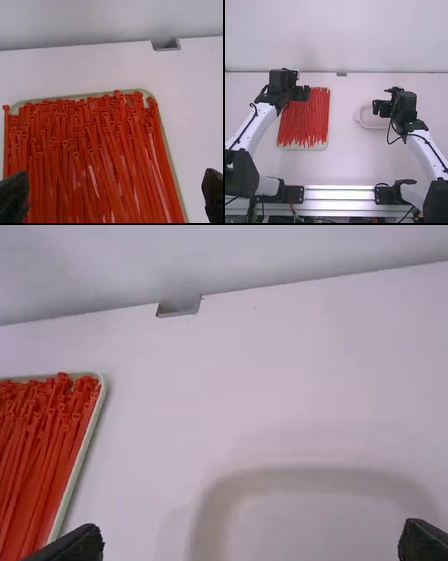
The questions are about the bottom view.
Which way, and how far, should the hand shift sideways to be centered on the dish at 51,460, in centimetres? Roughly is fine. 23 cm left
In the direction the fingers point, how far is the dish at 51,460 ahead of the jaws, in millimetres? 231 mm
